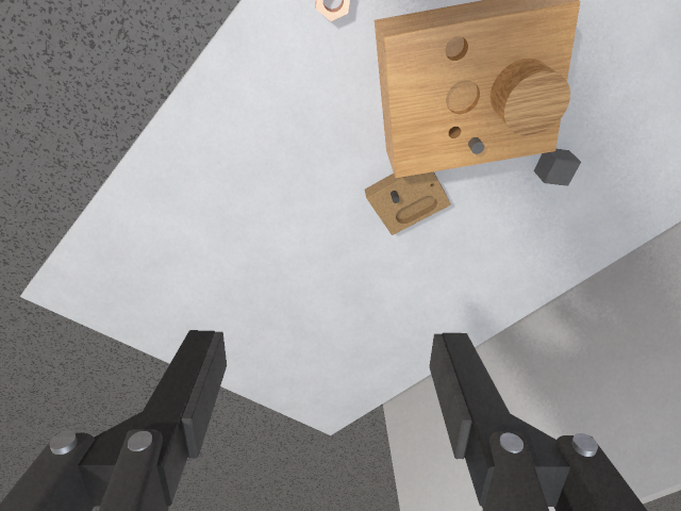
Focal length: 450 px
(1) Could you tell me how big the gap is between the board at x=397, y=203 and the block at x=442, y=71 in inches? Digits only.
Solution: 0.5
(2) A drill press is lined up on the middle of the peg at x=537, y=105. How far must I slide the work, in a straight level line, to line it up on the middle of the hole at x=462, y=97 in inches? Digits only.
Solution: 1.8
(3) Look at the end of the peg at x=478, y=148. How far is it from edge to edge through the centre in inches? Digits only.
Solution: 0.4
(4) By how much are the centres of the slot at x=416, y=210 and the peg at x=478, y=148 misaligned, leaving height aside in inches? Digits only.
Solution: 3.8
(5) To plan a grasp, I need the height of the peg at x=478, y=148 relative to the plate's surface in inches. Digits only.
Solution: 0.4
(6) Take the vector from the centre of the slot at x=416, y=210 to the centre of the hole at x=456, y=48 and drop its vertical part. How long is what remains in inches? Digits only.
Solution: 6.6
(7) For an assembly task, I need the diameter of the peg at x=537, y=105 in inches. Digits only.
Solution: 1.9
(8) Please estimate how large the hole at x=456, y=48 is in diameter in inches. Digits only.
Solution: 0.7
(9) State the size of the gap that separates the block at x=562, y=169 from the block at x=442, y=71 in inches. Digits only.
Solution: 1.2
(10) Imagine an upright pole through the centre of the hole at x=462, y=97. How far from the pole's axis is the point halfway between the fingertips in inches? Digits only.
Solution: 4.9
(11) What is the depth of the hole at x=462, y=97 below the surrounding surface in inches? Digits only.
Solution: 0.3
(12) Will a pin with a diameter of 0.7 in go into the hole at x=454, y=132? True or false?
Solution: false
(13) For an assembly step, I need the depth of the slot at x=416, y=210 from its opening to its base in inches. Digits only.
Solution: 0.4
